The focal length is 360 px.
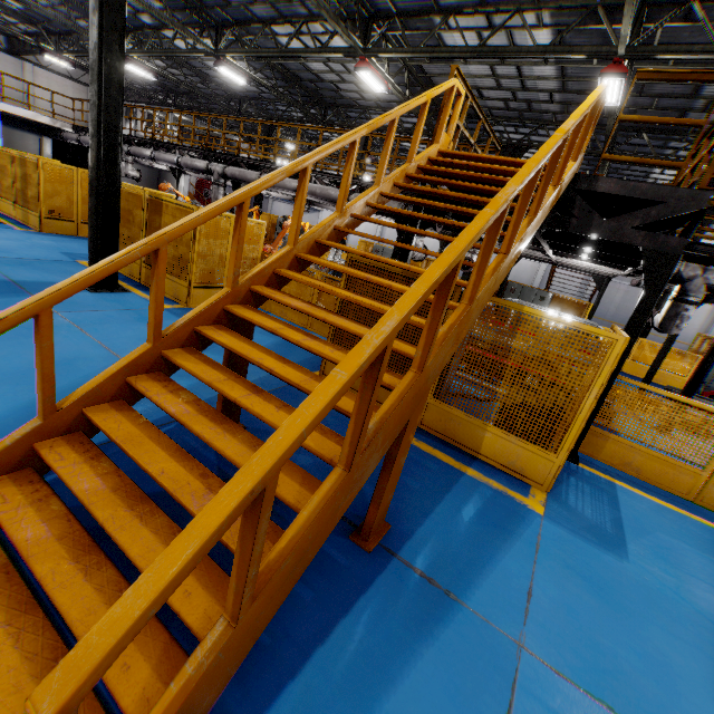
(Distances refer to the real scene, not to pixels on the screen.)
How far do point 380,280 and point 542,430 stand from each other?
3.05m

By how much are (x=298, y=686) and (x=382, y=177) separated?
17.4 ft

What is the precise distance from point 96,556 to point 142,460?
0.58 m

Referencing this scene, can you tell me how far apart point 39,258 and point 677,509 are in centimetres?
1415

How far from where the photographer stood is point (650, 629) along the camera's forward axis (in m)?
3.17

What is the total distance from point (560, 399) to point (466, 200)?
3.00 m

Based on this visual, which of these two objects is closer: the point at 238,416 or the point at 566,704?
the point at 566,704

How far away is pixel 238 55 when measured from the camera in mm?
14633

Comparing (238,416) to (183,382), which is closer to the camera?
(238,416)

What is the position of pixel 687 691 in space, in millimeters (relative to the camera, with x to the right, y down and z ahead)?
(2534, 2559, 2734)

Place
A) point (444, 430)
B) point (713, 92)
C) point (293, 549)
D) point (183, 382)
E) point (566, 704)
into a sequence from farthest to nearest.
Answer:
point (713, 92), point (444, 430), point (183, 382), point (566, 704), point (293, 549)

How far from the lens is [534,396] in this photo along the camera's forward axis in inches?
199

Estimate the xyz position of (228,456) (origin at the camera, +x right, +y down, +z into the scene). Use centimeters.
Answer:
(-87, 68, 242)

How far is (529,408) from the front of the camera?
4789 millimetres

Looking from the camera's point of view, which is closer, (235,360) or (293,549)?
(293,549)

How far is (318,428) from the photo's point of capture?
2.62 metres

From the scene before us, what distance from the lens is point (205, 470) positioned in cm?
251

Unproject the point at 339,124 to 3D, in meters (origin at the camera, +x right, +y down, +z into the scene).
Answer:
(-1.02, -13.72, 21.06)

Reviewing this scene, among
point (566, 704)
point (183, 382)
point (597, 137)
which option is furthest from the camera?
point (597, 137)

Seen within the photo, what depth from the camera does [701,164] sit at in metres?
5.29

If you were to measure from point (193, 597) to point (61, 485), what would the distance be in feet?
6.57

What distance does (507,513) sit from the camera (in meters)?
4.19

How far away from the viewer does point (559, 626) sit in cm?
298
